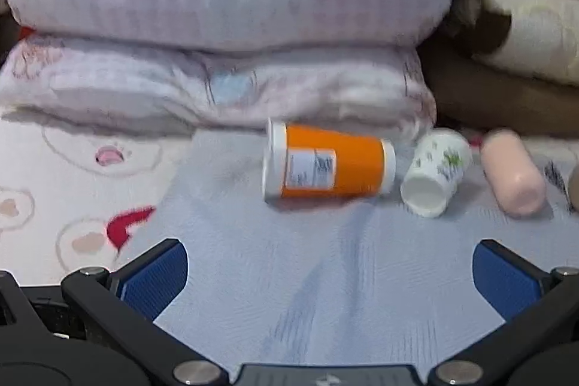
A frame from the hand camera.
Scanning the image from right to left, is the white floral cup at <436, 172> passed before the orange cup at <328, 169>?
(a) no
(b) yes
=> b
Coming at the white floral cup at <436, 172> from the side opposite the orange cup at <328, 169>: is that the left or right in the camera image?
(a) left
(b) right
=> b
